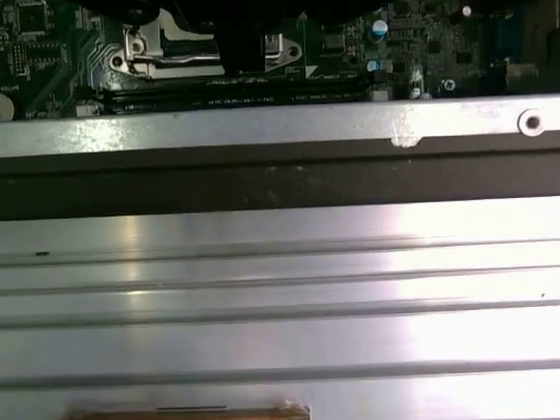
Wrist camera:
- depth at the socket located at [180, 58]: 8.4 inches
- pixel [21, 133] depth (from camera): 2.9 inches
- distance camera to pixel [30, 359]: 10.0 inches
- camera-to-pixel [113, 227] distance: 9.8 inches
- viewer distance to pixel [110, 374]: 10.0 inches
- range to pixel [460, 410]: 10.0 inches
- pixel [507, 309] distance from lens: 10.0 inches
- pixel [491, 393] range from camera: 10.0 inches
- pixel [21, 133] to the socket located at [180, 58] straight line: 6.1 inches
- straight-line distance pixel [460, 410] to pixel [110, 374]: 8.7 inches
